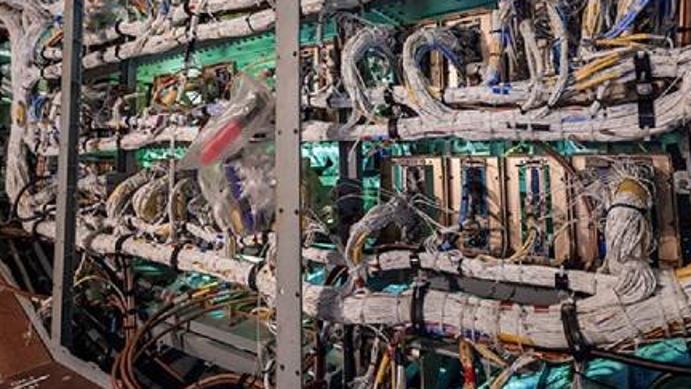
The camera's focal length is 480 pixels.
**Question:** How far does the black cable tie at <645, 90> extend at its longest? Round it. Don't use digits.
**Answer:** eighteen centimetres

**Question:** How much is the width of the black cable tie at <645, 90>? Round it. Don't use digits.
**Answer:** four centimetres

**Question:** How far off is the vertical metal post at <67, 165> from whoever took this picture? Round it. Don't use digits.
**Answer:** one hundred eighty-seven centimetres

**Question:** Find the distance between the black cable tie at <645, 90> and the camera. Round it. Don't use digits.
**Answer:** one hundred fifteen centimetres

